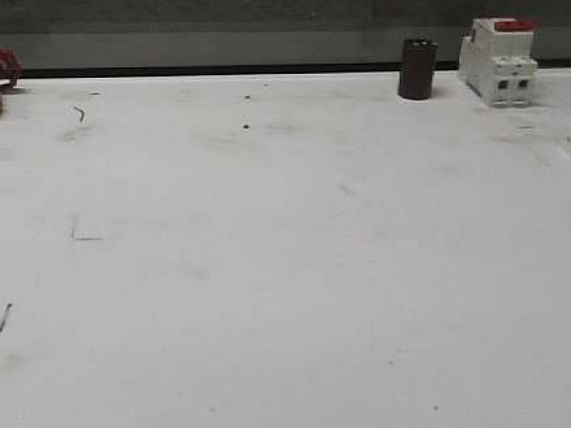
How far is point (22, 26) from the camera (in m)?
0.633
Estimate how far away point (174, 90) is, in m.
0.632
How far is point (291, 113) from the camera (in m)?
0.574
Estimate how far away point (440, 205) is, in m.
0.433
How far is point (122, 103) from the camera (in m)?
0.604
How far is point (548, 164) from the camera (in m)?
0.484
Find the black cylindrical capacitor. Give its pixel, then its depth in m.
(418, 57), 0.576 m
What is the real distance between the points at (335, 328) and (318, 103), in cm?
29.7
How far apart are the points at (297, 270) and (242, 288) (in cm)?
3.7
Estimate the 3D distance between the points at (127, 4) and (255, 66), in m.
0.147
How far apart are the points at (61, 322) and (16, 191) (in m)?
0.147
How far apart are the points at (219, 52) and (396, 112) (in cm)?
19.2
